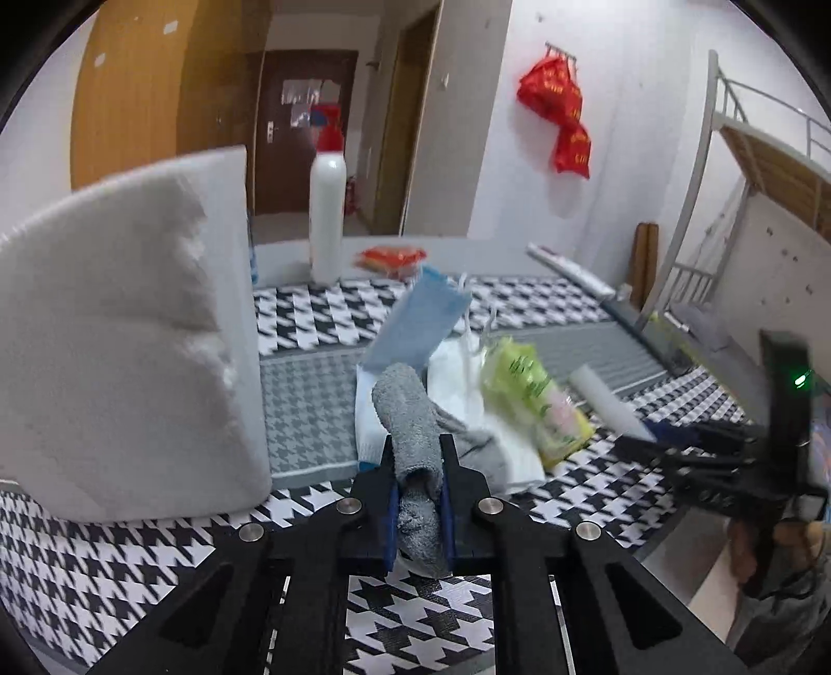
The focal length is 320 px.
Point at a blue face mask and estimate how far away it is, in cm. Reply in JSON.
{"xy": [428, 312], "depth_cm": 19.6}
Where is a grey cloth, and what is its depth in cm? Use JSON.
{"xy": [399, 397], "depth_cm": 11.4}
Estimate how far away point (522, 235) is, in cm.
146.1
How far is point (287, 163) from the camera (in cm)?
287.3
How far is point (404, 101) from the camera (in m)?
1.977
